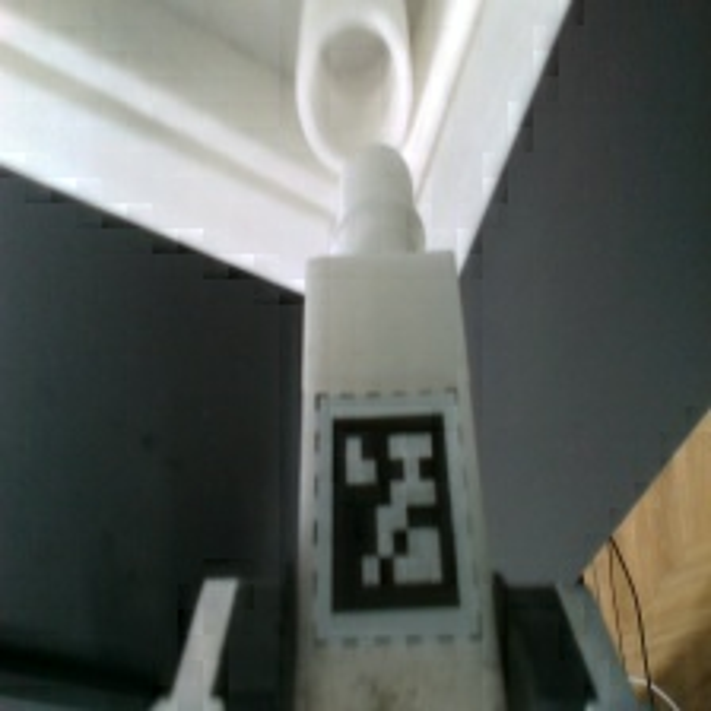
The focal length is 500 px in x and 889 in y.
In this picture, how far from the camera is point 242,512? 29 cm
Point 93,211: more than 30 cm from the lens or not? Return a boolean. false
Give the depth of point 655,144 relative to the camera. 19 cm
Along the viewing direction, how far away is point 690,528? 111 cm
